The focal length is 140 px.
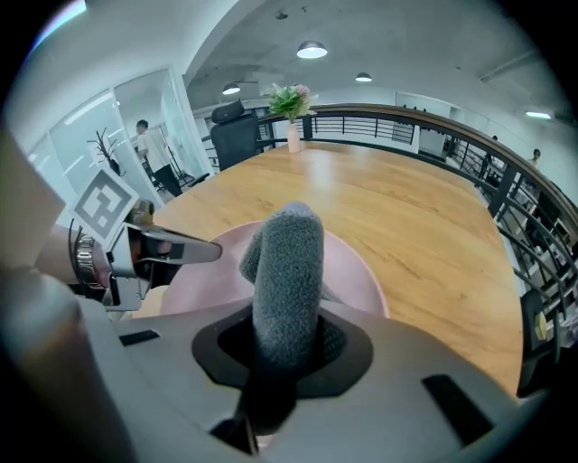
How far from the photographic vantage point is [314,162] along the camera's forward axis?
1.528 feet

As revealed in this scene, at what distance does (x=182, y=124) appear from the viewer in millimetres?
1665

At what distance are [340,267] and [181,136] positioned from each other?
11.578 feet

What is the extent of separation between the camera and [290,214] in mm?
75

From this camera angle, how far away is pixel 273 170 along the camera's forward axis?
1.490 feet

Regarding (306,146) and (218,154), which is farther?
(218,154)

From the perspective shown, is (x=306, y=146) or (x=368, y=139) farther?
(x=368, y=139)

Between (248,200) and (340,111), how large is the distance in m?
0.801

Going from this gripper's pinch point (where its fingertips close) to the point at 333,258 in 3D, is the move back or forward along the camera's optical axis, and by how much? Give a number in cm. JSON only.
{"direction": "forward", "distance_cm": 5.8}

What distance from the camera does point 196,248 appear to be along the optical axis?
15.6 cm

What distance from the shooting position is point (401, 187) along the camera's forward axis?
0.967 ft

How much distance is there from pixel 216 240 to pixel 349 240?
0.205m

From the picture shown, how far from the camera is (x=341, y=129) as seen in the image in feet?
14.810

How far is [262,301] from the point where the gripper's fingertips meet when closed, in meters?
0.049

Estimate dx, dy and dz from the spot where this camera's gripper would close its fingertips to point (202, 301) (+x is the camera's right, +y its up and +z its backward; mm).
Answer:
(-110, -45, -46)

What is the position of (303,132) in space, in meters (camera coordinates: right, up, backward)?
(0.108, 0.713, -0.880)

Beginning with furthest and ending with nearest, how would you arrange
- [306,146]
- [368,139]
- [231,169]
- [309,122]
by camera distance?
[368,139], [309,122], [306,146], [231,169]

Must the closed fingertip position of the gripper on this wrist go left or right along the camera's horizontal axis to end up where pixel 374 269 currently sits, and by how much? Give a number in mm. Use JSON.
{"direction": "right", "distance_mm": 121}

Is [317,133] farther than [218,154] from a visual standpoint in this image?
Yes

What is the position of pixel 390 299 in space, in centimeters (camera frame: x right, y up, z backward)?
(12.1, -8.4, -12.9)

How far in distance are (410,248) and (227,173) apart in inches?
25.10

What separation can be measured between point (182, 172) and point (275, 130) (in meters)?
4.140

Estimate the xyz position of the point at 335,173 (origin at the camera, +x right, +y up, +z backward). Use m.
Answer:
(0.139, 0.167, -0.380)

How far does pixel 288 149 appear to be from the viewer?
65.5 centimetres

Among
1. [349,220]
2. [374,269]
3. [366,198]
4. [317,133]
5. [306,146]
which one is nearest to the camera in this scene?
[374,269]

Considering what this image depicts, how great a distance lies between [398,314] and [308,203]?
0.241 meters

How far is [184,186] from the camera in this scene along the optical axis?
3314 mm
